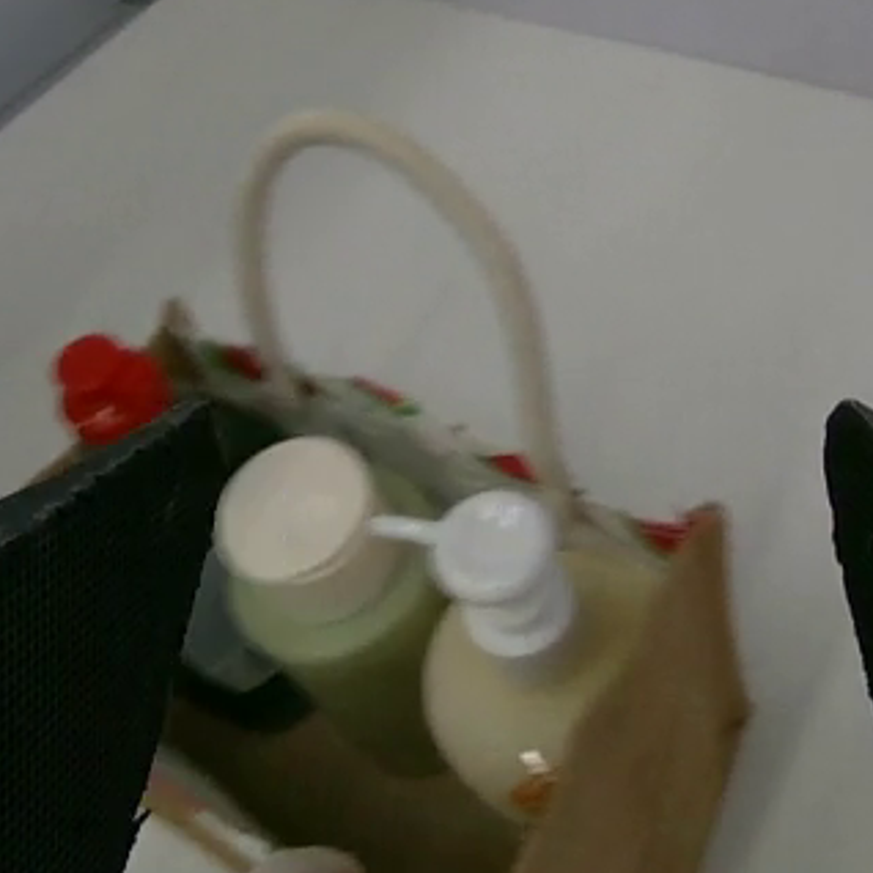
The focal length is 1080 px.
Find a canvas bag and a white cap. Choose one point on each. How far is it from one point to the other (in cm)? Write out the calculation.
Canvas bag: pixel (610, 860), depth ~ 29.9 cm
White cap: pixel (300, 509), depth ~ 31.8 cm
Gap in the image plane ~ 13.1 cm
Depth gap = 31.8 - 29.9 = 1.9 cm
Straight-line distance = sqrt(gap in the image plane**2 + depth gap**2) = sqrt(13.1**2 + 1.9**2) = 13.2 cm
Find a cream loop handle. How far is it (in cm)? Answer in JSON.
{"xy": [336, 130], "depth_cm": 27.8}
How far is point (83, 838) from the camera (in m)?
0.104
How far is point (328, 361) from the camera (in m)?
0.557
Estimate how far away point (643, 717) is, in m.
0.299
